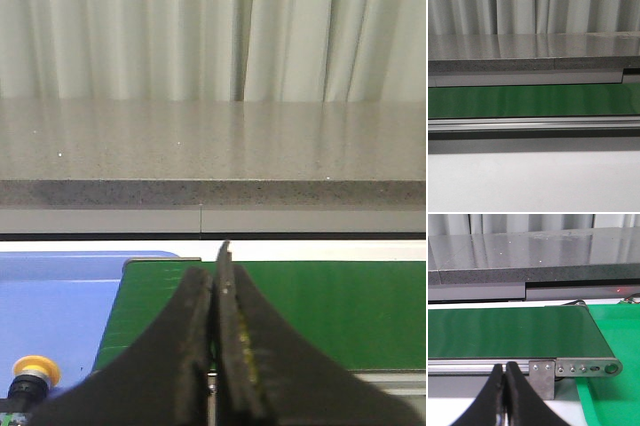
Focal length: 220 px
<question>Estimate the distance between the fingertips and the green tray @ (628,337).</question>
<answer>0.397 m</answer>
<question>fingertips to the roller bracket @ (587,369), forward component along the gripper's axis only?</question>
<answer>0.148 m</answer>
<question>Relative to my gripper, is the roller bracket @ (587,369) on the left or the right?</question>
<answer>right</answer>
